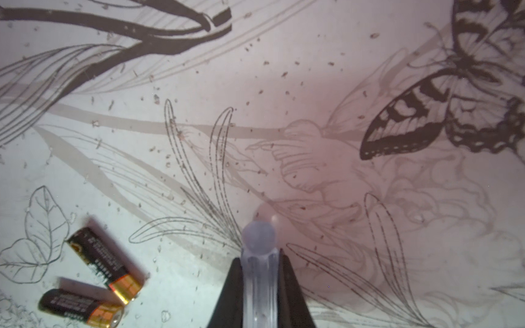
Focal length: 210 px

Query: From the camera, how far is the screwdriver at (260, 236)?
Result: About 9.8 cm.
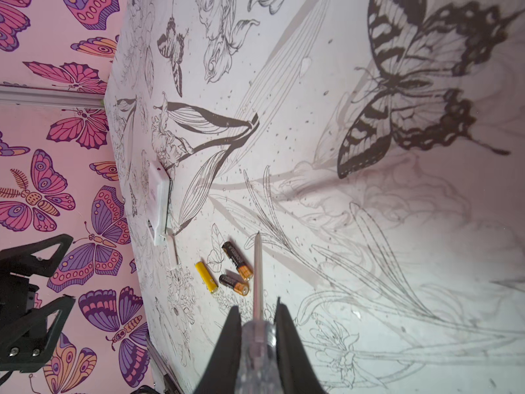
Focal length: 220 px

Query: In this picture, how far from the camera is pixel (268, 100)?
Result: About 16.3 cm.
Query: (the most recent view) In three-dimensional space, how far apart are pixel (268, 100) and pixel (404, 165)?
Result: About 10.0 cm.
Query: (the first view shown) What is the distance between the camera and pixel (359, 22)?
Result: About 8.2 cm.
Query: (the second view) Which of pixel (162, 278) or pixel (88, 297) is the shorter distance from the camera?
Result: Pixel (162, 278).
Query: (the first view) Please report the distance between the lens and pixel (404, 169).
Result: About 8.8 cm.
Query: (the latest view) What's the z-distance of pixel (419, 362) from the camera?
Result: About 11.7 cm.
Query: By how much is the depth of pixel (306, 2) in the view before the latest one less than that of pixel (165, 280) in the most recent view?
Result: 36.6 cm.
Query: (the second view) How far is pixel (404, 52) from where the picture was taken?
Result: About 9.9 cm.
